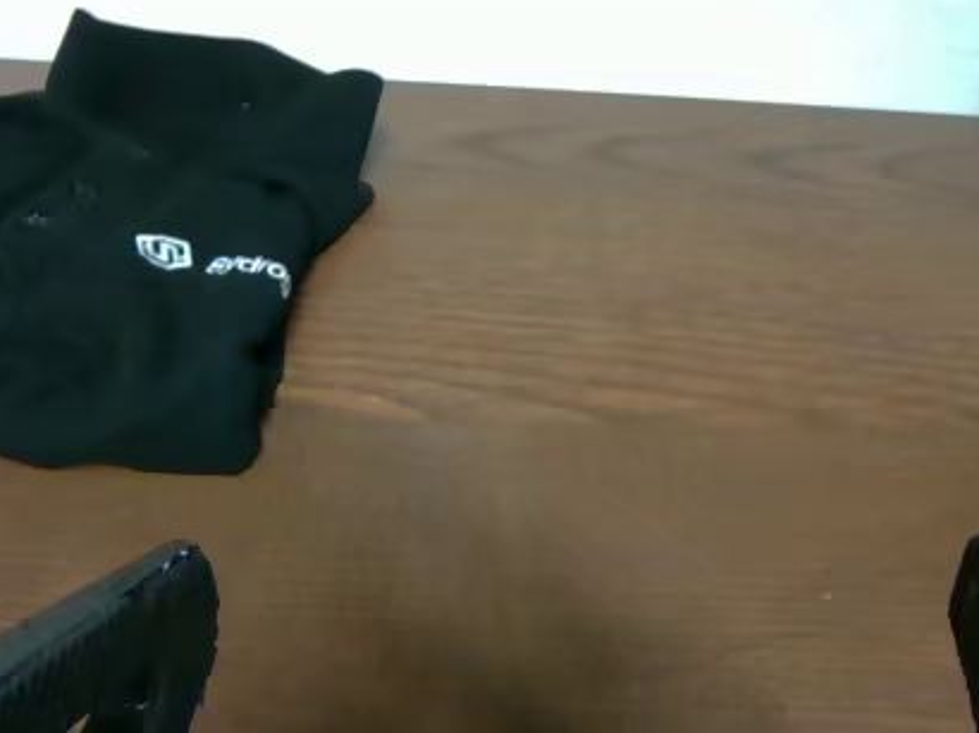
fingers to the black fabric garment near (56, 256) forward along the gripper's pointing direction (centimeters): 22.8
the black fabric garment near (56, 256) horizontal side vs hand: left
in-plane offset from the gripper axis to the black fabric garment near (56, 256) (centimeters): 21.6 to the left, then 5.2 down
